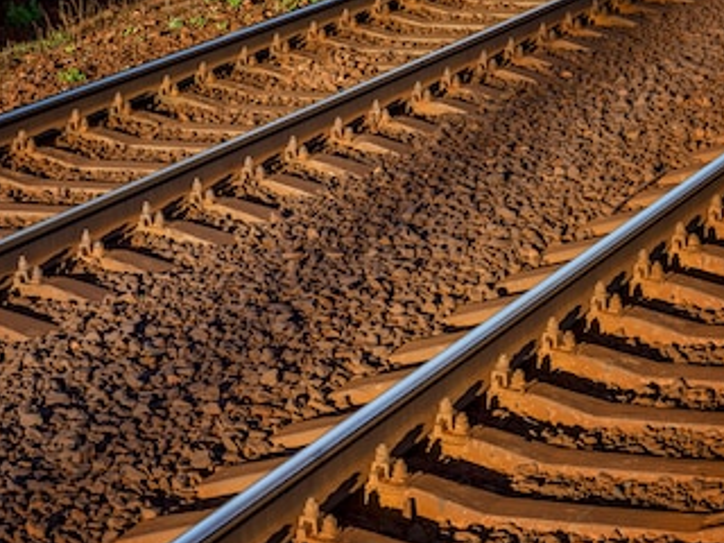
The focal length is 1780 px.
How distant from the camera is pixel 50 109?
10097 millimetres

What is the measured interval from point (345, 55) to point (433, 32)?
0.78m

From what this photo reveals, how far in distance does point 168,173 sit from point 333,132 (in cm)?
124

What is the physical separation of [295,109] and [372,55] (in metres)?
1.19

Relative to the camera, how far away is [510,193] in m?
9.17

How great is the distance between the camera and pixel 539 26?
11632 mm

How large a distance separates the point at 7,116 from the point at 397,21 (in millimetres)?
3285

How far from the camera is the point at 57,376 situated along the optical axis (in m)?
7.30

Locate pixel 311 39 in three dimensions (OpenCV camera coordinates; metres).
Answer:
(-0.34, -1.54, 11.75)

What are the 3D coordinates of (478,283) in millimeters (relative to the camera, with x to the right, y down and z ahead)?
(531, 56, 8125)

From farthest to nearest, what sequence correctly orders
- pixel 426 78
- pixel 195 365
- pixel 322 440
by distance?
1. pixel 426 78
2. pixel 195 365
3. pixel 322 440

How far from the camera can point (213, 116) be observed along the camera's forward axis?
10.4 metres

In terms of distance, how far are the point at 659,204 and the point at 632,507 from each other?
2450mm

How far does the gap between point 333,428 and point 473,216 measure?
8.98 feet

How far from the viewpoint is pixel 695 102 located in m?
10.5

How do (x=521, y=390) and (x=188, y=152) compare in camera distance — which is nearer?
(x=521, y=390)

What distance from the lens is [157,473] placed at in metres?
6.54

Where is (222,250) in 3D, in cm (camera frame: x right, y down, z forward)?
(-66, -10, 849)

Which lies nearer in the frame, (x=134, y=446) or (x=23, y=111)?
(x=134, y=446)

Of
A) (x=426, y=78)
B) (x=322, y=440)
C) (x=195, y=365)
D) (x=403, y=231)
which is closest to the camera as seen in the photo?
(x=322, y=440)

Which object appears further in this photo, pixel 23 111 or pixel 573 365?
pixel 23 111

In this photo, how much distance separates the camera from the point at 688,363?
7152 millimetres

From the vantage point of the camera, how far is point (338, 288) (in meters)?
8.11
